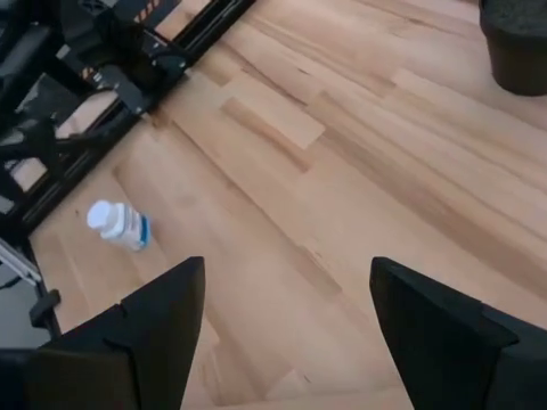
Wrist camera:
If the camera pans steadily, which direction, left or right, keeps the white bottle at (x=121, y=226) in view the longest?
Left
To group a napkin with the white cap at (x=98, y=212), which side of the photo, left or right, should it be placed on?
Left
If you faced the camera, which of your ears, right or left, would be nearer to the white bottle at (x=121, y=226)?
Right
